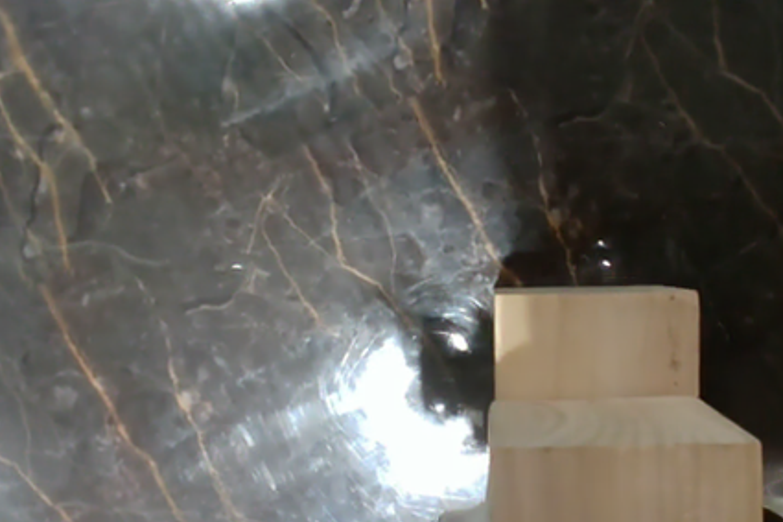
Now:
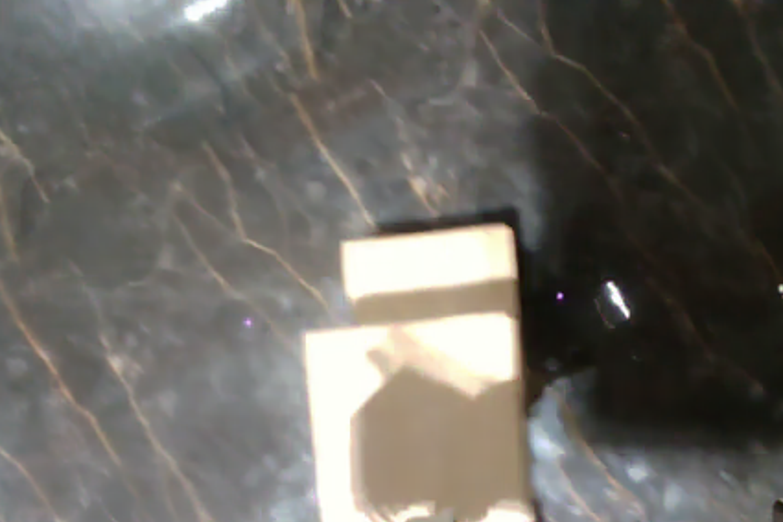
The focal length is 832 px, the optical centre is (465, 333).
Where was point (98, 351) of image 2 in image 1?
[163, 384]
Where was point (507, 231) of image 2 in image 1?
[696, 298]
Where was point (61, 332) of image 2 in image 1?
[119, 359]
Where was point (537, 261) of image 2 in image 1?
hidden
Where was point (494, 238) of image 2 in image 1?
[682, 306]
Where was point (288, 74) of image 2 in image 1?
[408, 73]
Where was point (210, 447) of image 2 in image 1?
[287, 503]
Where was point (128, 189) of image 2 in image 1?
[209, 196]
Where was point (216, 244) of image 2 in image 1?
[310, 268]
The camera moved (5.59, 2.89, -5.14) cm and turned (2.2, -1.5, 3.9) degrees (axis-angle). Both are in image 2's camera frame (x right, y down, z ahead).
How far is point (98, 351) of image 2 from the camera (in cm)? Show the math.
Match in image 1: (163, 384)
Lens distortion: small
Without the rotation = (163, 384) rotated by (-2.2, 1.5, -3.9) degrees = (192, 435)
Disparity in x = 192 - 98 = 94 px
Pixels from centre = 192 - 465 = -273 px
Depth = (focal length · move right - pixels from centre · move ahead) / disparity = (832 · 5.59 - (-273) · (-5.14)) / 94 = (4650.88 - 1403.22) / 94 = 3247.66 / 94 = 34.5 cm
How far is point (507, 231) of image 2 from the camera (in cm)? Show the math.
Match in image 1: (696, 298)
Lens distortion: small
Without the rotation = (696, 298) rotated by (-2.2, 1.5, -3.9) degrees = (717, 313)
Disparity in x = 717 - 507 = 210 px
Pixels from centre = 717 - 465 = 252 px
Depth = (focal length · move right - pixels from centre · move ahead) / disparity = (832 · 5.59 - 252 · (-5.14)) / 210 = (4650.88 - (-1295.28)) / 210 = 5946.16 / 210 = 28.3 cm
